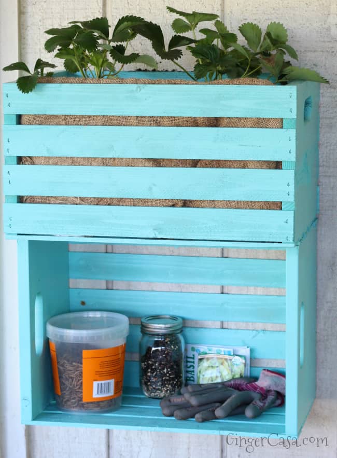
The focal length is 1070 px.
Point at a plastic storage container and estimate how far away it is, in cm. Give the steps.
Location: (88, 360)
Opposite edges: (88, 312), (88, 411)
Size in the image = 411 - 312 = 99 px
True size ~ 16.0 cm
Depth = focal length * true size / size in the image = 1070 * 16.0 / 99 = 172.9 cm
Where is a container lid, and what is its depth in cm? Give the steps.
Location: (87, 327)
Opposite edges: (46, 328), (127, 325)
Size in the image = sqrt((127 - 46)**2 + (328 - 325)**2) = 81 px
True size ~ 13.5 cm
Depth = focal length * true size / size in the image = 1070 * 13.5 / 81 = 178.3 cm
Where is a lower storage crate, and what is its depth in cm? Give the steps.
Location: (202, 312)
Opposite edges: (19, 316), (314, 327)
Size in the image = sqrt((314 - 19)**2 + (327 - 316)**2) = 295 px
True size ~ 50.3 cm
Depth = focal length * true size / size in the image = 1070 * 50.3 / 295 = 182.4 cm
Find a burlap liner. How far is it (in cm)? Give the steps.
Location: (150, 162)
Opposite edges: (23, 157), (280, 164)
Size in the image = sqrt((280 - 23)**2 + (164 - 157)**2) = 257 px
True size ~ 38.6 cm
Depth = focal length * true size / size in the image = 1070 * 38.6 / 257 = 160.7 cm
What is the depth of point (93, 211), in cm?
162.5
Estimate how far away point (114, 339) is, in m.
1.745
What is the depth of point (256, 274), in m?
1.826
